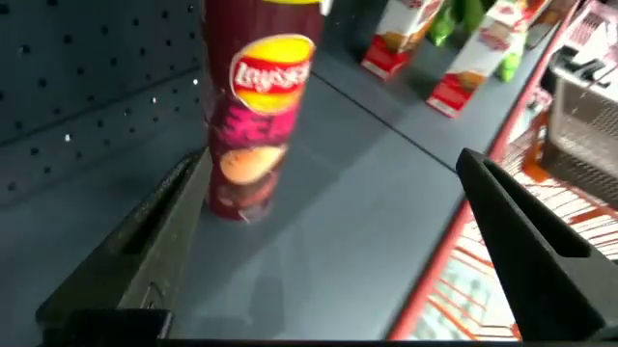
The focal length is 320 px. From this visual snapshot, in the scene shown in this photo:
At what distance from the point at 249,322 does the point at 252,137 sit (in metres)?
0.141

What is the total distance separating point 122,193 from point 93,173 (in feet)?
0.104

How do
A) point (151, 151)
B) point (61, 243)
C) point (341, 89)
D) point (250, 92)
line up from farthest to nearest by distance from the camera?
point (341, 89), point (151, 151), point (61, 243), point (250, 92)

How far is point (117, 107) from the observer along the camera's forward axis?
0.897 ft

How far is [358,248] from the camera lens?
0.306 metres

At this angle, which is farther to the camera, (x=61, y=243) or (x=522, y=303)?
(x=61, y=243)

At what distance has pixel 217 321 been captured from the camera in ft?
0.765

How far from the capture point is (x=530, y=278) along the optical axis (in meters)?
0.087

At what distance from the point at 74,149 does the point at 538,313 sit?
1.051 feet

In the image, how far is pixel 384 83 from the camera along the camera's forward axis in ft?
1.633

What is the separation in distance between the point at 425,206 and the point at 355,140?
4.61 inches

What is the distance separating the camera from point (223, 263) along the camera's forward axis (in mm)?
264

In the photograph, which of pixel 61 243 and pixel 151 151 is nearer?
pixel 61 243

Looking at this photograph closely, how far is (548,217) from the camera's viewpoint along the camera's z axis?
0.092 metres

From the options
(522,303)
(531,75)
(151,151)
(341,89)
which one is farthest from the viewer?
(531,75)

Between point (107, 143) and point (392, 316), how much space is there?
297 mm

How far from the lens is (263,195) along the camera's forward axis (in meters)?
0.265

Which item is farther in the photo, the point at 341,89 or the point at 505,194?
the point at 341,89

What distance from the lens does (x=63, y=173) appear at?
0.268m

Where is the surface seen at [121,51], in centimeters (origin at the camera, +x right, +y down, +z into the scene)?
(-14.7, -9.9, 24.5)

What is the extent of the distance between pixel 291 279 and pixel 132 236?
0.667ft

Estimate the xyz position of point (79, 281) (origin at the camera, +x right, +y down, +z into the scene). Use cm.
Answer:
(-5.1, 2.3, 6.9)

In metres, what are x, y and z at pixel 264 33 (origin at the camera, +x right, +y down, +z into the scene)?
(-0.021, -0.066, 0.145)
